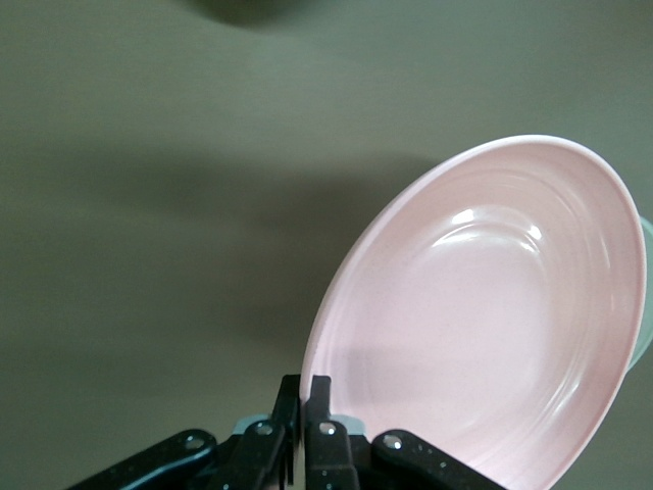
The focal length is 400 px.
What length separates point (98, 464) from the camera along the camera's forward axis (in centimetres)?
29.4

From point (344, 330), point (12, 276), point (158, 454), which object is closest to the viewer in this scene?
point (158, 454)

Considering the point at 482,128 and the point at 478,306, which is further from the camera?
the point at 482,128

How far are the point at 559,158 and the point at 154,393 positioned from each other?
292 millimetres

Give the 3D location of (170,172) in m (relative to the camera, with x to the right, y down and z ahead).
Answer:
(-0.098, -0.048, 0.242)

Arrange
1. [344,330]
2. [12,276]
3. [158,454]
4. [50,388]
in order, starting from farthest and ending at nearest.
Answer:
[50,388] → [12,276] → [344,330] → [158,454]

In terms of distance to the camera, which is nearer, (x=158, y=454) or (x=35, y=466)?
(x=158, y=454)

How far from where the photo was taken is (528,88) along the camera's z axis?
0.28 m

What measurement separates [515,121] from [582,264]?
13.1cm

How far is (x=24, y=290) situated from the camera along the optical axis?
0.801 ft

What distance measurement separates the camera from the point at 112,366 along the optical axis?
0.27 meters

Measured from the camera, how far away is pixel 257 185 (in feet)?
0.84

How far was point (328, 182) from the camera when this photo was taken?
26.6 centimetres

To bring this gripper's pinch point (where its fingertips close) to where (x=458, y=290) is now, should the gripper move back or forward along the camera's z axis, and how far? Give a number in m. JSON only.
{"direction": "forward", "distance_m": 0.021}

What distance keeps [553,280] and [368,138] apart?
0.14m

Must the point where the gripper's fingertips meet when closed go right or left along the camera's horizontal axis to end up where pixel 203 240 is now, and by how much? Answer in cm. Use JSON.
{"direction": "left", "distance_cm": 7.3}

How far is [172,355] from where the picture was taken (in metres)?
0.28

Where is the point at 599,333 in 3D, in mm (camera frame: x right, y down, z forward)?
(141, 44, 205)

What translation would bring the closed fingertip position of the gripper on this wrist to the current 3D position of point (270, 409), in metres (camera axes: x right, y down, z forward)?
(-0.036, 0.065, 0.148)

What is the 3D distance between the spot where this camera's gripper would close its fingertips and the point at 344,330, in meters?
0.03

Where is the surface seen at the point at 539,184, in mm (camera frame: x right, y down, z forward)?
(91, -28, 171)

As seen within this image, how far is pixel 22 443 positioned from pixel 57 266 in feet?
0.45

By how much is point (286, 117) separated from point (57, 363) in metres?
0.22

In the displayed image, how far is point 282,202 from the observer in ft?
0.86

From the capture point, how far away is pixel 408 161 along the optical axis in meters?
0.27

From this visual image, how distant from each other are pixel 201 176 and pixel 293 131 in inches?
2.53

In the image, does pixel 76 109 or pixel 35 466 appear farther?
pixel 35 466
